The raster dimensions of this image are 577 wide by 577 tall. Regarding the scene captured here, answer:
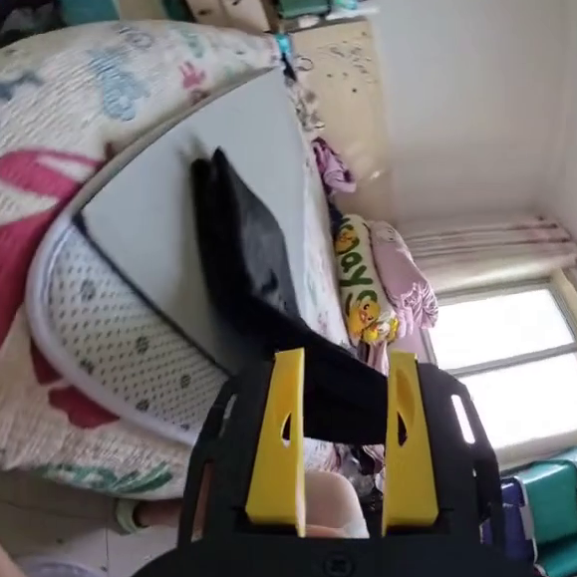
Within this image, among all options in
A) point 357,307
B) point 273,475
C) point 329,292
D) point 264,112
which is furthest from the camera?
point 357,307

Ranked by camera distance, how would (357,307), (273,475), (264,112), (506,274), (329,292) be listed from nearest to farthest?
(273,475)
(264,112)
(329,292)
(357,307)
(506,274)

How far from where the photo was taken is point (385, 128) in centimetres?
206.6

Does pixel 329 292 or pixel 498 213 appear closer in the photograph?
pixel 329 292

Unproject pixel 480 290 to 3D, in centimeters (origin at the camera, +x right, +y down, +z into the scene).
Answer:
(183.6, -5.1, 229.8)

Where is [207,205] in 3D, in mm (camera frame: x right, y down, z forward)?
(-92, -94, 311)

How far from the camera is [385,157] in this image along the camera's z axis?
7.464ft

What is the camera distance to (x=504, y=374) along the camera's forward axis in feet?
5.79

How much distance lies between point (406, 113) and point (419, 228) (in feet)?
3.92

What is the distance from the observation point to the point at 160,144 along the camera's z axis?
261mm

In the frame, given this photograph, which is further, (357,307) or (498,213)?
(498,213)

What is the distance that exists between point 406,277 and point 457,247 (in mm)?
1192

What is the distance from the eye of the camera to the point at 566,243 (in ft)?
6.29

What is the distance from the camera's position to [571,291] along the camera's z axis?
1803mm

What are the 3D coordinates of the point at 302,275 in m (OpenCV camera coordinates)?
(0.037, -0.036, 0.768)

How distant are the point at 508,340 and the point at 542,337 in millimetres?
378

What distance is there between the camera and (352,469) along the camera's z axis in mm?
738

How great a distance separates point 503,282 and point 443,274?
779 millimetres

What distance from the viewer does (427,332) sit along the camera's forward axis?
2.10m

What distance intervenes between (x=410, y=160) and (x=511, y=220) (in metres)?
1.38

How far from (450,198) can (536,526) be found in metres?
2.88

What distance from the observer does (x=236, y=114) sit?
0.51 meters
